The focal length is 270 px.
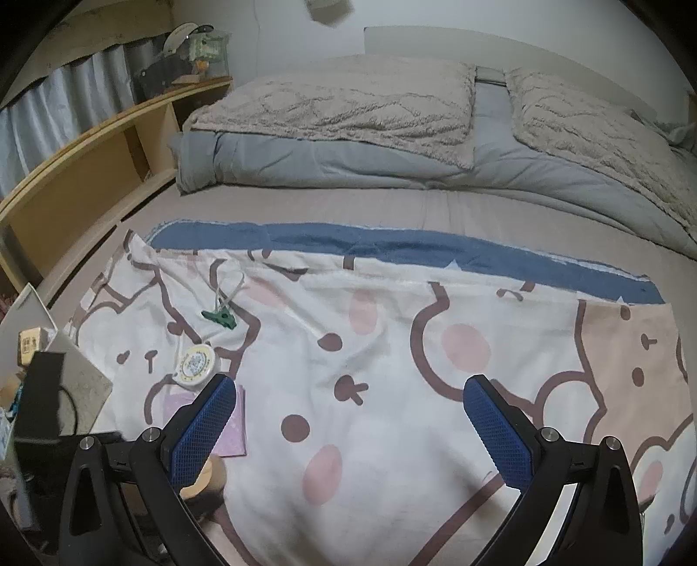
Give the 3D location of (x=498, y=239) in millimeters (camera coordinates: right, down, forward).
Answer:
(221, -90, 354)

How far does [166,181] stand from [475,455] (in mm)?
982

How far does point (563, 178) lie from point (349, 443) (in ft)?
1.960

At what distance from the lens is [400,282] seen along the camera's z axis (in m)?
0.260

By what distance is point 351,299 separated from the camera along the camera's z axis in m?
0.259

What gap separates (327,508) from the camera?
14.8cm

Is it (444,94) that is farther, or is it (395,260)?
(444,94)

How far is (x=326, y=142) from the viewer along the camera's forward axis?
499mm

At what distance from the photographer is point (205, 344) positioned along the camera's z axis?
0.834 ft

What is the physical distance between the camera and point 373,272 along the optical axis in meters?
0.267

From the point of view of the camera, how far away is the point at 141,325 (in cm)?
29.0

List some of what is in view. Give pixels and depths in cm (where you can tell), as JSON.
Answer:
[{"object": "white cartoon-print cloth", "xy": [392, 436], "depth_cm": 18.4}, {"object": "wooden block", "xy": [205, 479]}]

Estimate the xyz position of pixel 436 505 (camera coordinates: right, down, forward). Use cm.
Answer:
(6.0, 14.5, 14.1)

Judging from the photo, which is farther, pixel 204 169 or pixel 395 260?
pixel 204 169

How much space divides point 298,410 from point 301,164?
0.488 m

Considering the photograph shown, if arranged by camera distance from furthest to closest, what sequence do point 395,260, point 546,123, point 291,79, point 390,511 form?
point 291,79 > point 546,123 > point 395,260 > point 390,511

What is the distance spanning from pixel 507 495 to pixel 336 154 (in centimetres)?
58.9

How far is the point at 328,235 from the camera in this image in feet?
1.097
